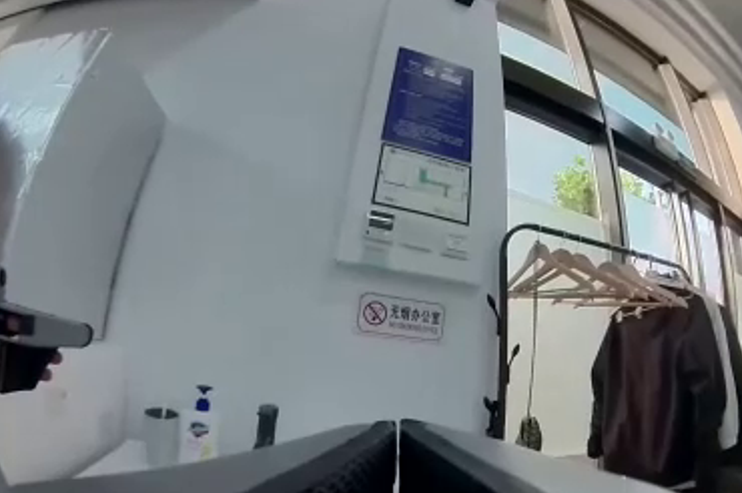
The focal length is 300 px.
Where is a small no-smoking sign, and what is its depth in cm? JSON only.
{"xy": [382, 313], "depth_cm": 82.3}
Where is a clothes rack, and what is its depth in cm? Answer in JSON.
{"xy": [554, 231], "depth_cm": 95.4}
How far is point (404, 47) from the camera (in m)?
0.997
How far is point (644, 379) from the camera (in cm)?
92.8
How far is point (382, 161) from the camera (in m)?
0.868
